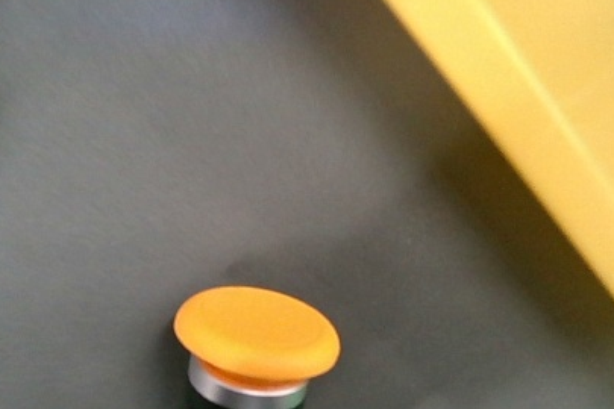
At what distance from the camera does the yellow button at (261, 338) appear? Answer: ~0.130 metres
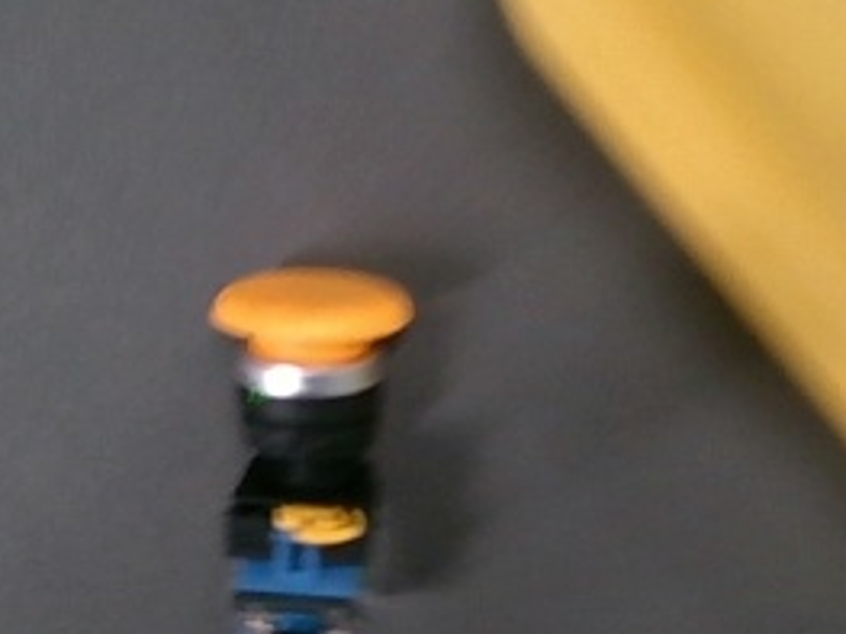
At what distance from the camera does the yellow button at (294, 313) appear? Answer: ~0.240 metres
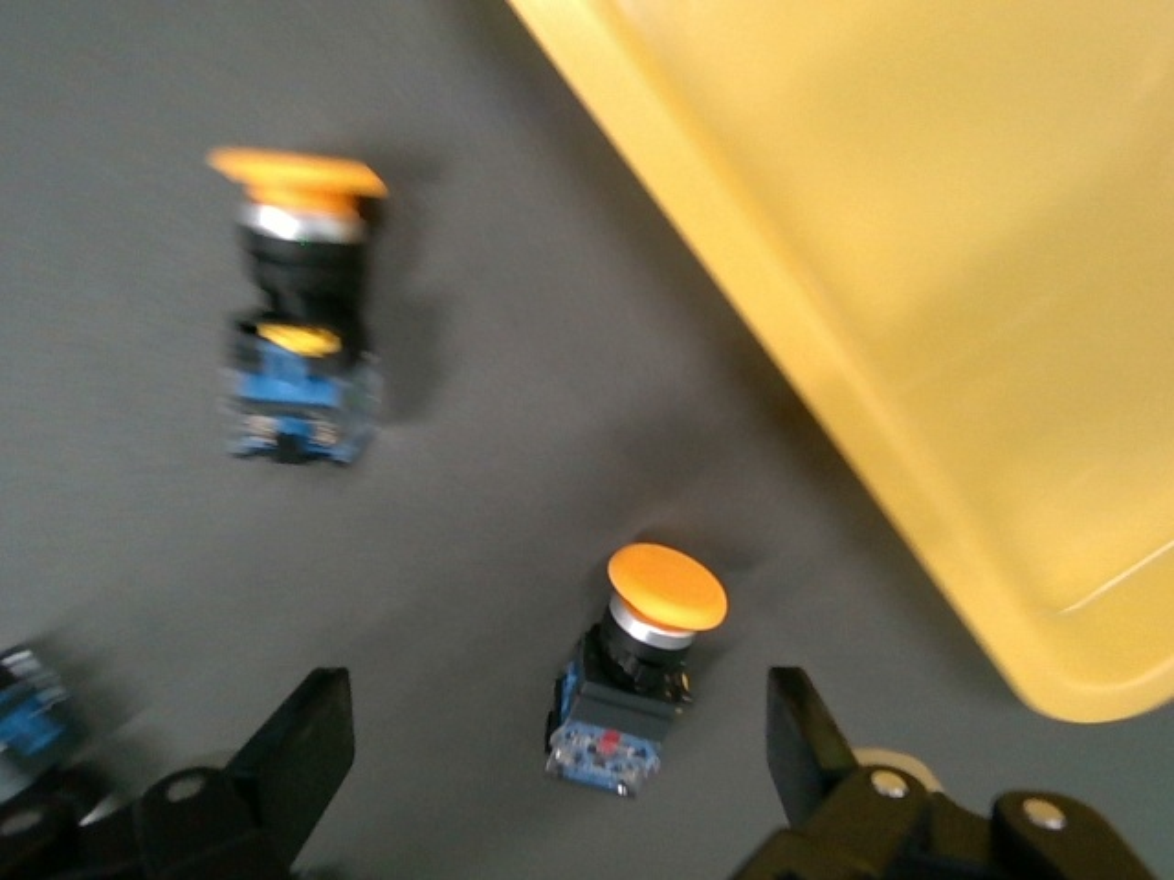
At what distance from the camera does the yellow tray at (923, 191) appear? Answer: ~0.206 metres
